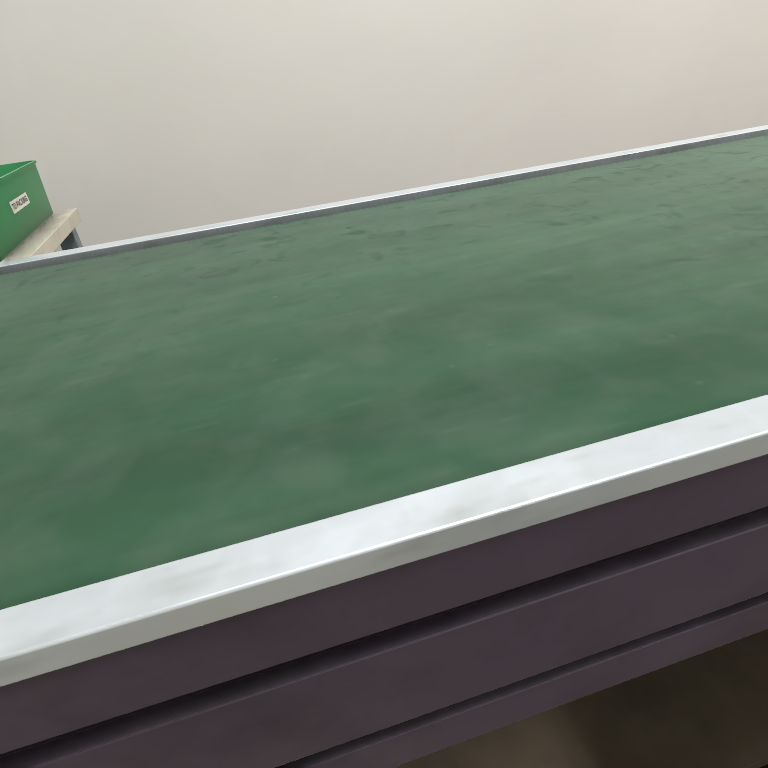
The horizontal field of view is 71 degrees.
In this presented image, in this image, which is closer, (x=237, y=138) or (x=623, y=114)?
(x=237, y=138)

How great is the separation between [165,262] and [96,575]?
16.34 inches

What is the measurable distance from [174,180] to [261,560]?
143.0 cm

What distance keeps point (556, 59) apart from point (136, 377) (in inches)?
63.10

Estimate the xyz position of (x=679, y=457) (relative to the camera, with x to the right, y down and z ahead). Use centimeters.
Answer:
(12.0, 3.0, 22.1)

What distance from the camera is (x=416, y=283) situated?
0.433 meters

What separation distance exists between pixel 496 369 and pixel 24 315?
1.354 feet

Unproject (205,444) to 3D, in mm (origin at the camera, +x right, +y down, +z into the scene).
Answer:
(-92, 31, 278)

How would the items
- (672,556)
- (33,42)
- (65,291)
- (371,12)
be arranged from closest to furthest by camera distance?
(672,556) → (65,291) → (33,42) → (371,12)

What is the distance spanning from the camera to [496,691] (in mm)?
283

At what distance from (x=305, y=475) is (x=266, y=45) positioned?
1.393m

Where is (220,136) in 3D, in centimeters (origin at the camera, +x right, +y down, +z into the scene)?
(-41.7, -63.2, 138.1)

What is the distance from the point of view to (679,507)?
240mm

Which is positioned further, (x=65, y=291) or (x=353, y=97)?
(x=353, y=97)

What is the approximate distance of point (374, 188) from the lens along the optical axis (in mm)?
1548

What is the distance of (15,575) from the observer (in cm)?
21.6

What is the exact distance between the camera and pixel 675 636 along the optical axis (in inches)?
11.75

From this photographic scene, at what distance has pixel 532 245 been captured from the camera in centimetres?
47.8

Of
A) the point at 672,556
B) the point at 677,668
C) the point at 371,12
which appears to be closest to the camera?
the point at 672,556

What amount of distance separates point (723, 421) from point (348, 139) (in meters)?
1.426

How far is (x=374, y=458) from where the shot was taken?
25.4 centimetres

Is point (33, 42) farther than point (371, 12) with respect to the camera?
No

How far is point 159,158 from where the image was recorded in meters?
1.369
